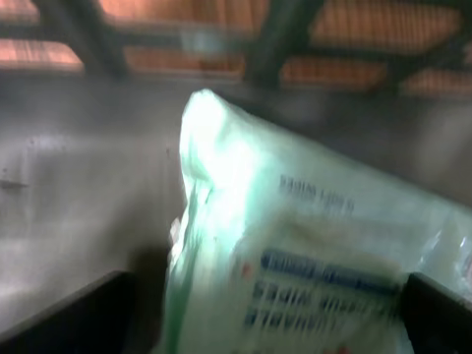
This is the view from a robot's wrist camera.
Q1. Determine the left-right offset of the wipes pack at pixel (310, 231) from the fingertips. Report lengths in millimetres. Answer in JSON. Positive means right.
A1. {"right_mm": 13}

